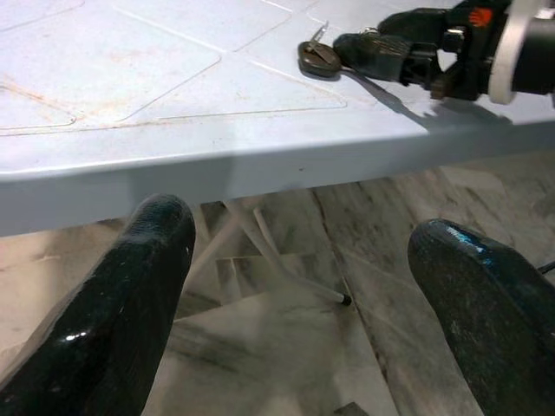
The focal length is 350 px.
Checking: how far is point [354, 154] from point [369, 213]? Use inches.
37.4 in
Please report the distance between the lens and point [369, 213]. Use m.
1.139 m
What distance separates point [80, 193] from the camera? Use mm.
169 mm
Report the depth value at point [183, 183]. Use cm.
18.8 cm
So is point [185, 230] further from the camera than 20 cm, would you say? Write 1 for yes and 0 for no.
0
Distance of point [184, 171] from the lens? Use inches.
7.2 in
